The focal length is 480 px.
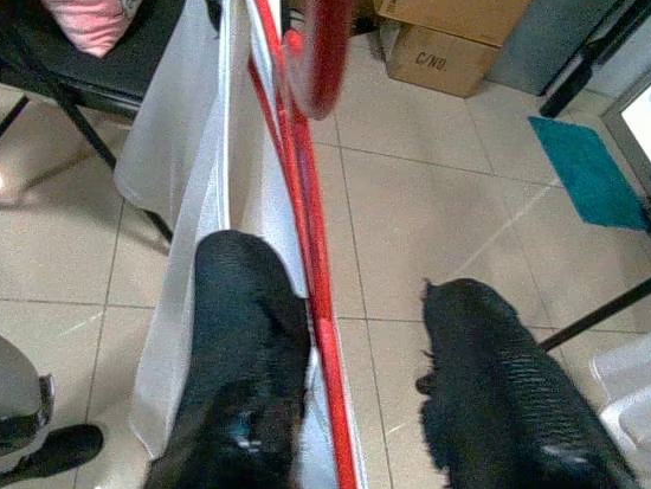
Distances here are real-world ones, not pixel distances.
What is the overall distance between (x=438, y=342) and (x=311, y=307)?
0.02 meters

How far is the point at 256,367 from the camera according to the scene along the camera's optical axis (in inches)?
2.58

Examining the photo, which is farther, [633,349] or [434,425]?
[633,349]

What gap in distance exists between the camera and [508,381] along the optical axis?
2.56 inches

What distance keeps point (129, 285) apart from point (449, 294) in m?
1.02

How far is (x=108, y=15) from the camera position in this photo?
2.585 ft

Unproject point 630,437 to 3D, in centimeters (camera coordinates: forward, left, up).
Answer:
(74.8, -48.7, -30.8)

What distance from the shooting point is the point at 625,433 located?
75.8cm

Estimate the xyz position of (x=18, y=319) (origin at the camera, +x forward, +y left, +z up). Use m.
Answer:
(0.919, 0.589, -0.143)

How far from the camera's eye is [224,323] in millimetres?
71

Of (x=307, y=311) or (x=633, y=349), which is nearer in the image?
(x=307, y=311)

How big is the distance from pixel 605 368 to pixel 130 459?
0.88 metres

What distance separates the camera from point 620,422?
777 millimetres

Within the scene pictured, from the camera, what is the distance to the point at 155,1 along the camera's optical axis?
3.045ft

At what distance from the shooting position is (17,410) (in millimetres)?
487

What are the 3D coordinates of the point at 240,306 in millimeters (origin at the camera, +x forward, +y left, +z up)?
(74, 13, -10)

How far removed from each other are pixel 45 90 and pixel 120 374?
0.52 m

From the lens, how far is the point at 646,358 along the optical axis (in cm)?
82.4

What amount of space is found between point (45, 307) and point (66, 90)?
0.43 metres

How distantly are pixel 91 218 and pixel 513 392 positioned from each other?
1177 millimetres
